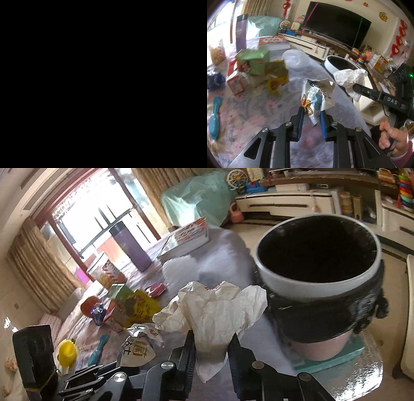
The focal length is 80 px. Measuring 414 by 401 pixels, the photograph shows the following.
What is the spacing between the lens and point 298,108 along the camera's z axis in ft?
0.530

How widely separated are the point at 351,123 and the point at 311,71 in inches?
7.55

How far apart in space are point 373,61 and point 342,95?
1091 millimetres

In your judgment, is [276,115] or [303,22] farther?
[303,22]

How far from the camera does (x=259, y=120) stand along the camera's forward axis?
11.9 centimetres

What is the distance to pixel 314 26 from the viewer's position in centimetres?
109.9

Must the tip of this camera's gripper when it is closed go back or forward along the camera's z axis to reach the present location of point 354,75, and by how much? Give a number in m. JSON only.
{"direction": "forward", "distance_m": 0.031}

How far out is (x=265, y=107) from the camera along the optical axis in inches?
5.50

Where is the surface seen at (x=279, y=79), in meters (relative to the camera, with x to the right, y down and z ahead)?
(-0.059, -0.021, 0.144)

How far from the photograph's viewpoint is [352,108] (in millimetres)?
203

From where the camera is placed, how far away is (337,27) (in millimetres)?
984

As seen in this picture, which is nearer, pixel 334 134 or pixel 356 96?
pixel 334 134

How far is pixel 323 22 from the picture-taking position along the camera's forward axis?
1.003 metres

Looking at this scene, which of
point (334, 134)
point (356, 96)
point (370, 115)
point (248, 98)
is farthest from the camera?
point (370, 115)

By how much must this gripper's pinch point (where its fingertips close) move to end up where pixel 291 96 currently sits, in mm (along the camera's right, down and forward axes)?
(-42, -21, 45)

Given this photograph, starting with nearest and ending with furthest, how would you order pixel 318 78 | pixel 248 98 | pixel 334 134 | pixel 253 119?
pixel 334 134 < pixel 253 119 < pixel 248 98 < pixel 318 78

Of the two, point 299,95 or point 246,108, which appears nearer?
point 246,108

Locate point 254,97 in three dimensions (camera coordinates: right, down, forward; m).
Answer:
(-0.121, 0.014, 0.143)

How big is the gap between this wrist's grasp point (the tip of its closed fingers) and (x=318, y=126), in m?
0.043

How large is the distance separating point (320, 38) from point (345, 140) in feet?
4.441

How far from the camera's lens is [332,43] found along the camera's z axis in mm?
1088

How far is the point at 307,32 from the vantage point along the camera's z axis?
3.915ft

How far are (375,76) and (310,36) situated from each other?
3.631 feet

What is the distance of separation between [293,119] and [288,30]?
1.700 m

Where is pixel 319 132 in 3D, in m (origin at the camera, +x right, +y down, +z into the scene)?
(0.016, 0.080, 0.139)

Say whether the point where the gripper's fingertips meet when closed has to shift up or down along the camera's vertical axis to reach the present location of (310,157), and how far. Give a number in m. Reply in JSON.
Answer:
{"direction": "down", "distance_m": 0.077}

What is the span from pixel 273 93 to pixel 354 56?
1.317m
